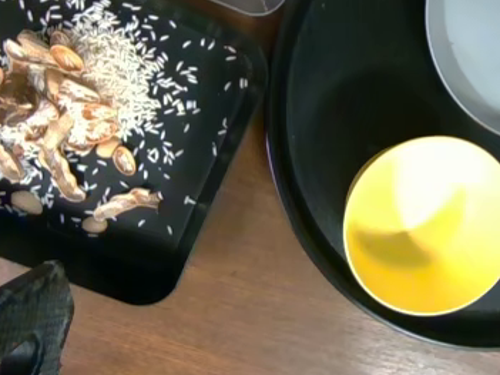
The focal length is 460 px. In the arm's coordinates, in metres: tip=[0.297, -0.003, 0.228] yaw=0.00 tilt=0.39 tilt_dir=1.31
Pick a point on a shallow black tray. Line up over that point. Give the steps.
Shallow black tray: at (124, 263)
Spot straight below the gripper: (264, 143)
Error right in the image ≈ -0.099 m
Error up in the image ≈ -0.085 m
Image right, in the arm's axes = (cos(yaw), sin(yaw)) = (cos(0.00), sin(0.00)) = (1.000, 0.000)
Image up, in the arm's axes = (-sin(yaw), cos(yaw)) = (0.000, 1.000)
Move = error right × image right + error up × image up = -0.099 × (1.000, 0.000) + (-0.085) × (0.000, 1.000) = (-0.099, -0.085) m
Target = tip + move = (0.297, -0.003) + (-0.099, -0.085) = (0.198, -0.088) m
Distance to move = √((-0.099)² + (-0.085)²) = 0.130 m
Lined up already (within 0.02 m)? 0.130 ≥ 0.02, so no
